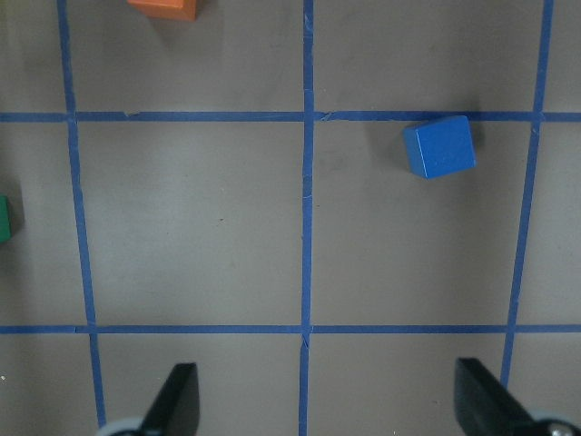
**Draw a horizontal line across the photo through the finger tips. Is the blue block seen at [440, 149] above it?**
yes

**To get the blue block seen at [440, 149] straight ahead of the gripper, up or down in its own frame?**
up

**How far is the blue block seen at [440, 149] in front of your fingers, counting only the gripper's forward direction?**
24.8 cm

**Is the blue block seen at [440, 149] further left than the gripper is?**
no

